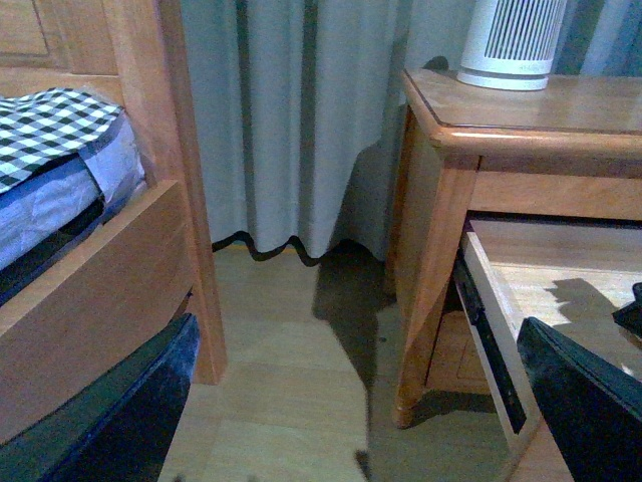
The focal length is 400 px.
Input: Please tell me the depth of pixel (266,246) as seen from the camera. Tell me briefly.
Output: Close to 104.5 cm.
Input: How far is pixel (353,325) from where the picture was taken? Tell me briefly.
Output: Pixel (353,325) sits about 84.5 cm away.
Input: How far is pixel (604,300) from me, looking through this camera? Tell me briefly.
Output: That's 35.3 cm.
